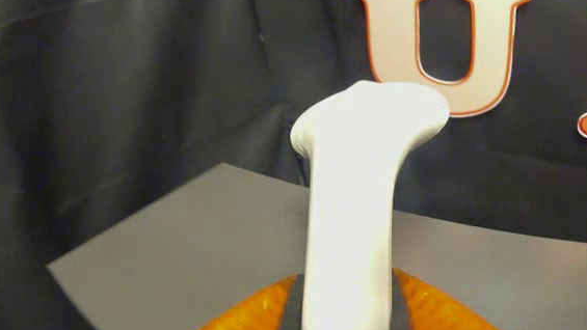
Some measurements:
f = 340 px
1. please estimate depth for the booth near 87,23
A. 50.5 centimeters
B. 34.6 centimeters
C. 107.4 centimeters
D. 73.7 centimeters
A
2. Could you check which is nearer to the camera, point 166,303 or point 89,176?
A. point 166,303
B. point 89,176
A
3. How much extra depth does point 407,34 have over point 427,231?
A. 13.3 centimeters
B. 7.2 centimeters
C. 3.9 centimeters
D. 24.5 centimeters
D
4. How far into the scene is point 464,216, counting from the camera?
A. 26.5 centimeters
B. 71.9 centimeters
C. 43.6 centimeters
B
5. Check which of point 95,312 and point 198,38 is farther from the camera.
A. point 198,38
B. point 95,312
A
